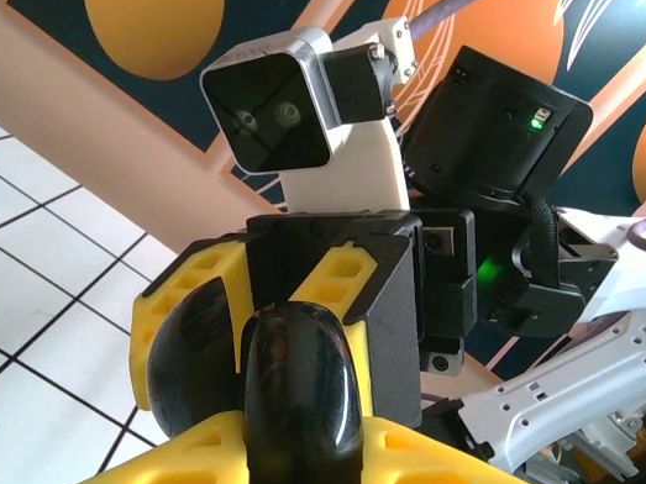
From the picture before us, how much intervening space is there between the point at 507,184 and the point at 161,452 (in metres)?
0.199

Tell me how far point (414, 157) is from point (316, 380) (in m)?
0.178

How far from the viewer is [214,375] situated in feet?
0.326

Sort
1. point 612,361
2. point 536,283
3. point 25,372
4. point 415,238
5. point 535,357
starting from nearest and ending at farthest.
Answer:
1. point 415,238
2. point 536,283
3. point 25,372
4. point 612,361
5. point 535,357

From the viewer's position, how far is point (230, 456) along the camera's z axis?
7.1 cm

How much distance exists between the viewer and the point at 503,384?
1.385ft

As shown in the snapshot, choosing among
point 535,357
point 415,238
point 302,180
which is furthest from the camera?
point 535,357

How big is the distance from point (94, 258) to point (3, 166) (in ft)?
0.503

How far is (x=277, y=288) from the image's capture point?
7.53 inches

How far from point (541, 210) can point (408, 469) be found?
20.6 cm

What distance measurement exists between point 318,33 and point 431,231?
75 millimetres

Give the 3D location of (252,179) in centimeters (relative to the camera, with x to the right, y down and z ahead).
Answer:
(-9.8, -8.6, 67.8)

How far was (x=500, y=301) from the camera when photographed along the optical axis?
0.259 metres

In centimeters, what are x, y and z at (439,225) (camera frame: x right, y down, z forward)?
(4.0, -0.6, 17.2)

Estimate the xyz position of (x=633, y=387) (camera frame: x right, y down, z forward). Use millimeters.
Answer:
(246, 116, 393)

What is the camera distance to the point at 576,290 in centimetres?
26.3

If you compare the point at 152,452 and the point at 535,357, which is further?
the point at 535,357

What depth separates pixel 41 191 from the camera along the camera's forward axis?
0.536 metres

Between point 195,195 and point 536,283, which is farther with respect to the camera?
point 195,195

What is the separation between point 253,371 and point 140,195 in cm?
66.1

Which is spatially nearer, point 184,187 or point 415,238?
point 415,238

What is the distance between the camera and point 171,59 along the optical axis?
630 mm

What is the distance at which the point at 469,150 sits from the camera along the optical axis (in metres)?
0.221
